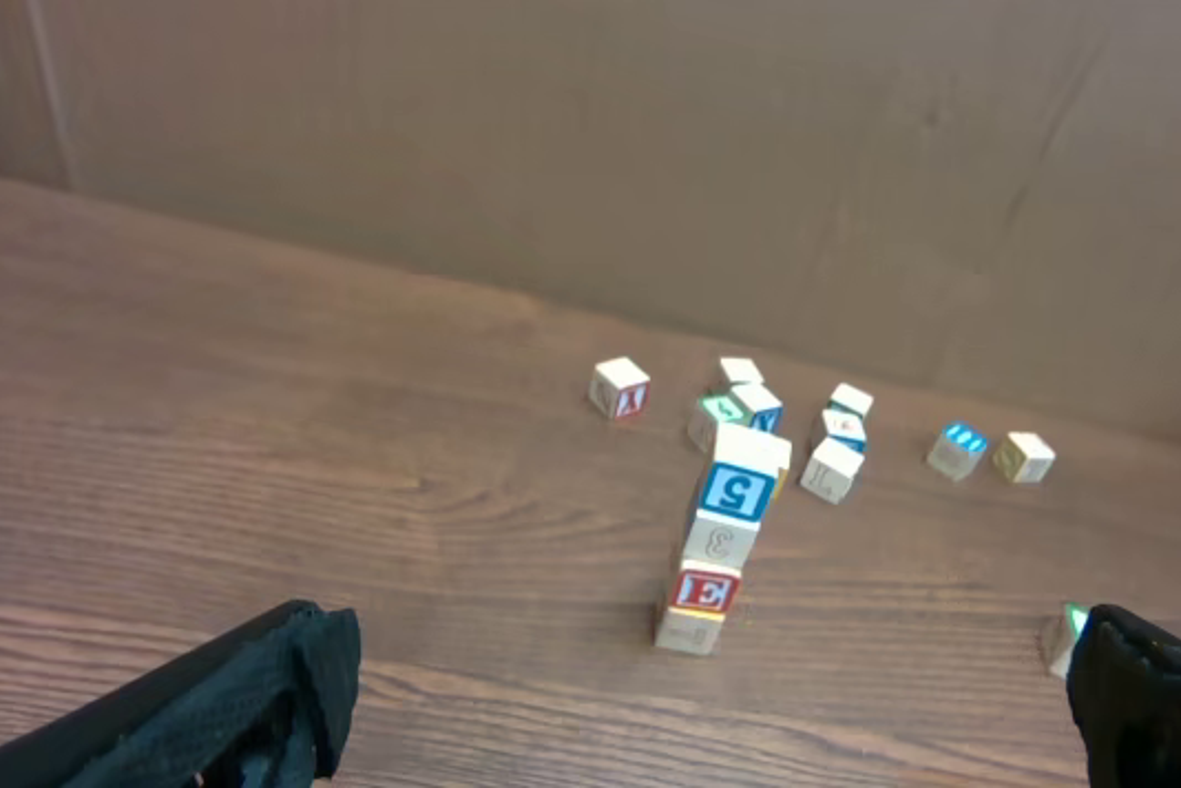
<question>Using clock directions with 12 straight ahead, is the stray cube at x=958, y=448 nearer 3 o'clock or 9 o'clock for someone in front of the camera facing it?</question>
<answer>9 o'clock</answer>
<question>Listing the white cube at x=834, y=463 and the J-marked cube at x=620, y=386 by position from left to right, someone accidentally reversed the order. Which ended up first, the white cube at x=834, y=463 or the J-marked cube at x=620, y=386?</question>
<answer>the white cube</answer>
<question>Passing an item from the spot of the stray cube at x=958, y=448 to the spot of the J-marked cube at x=620, y=386, which image direction does it move: left or right?</question>
<answer>left</answer>
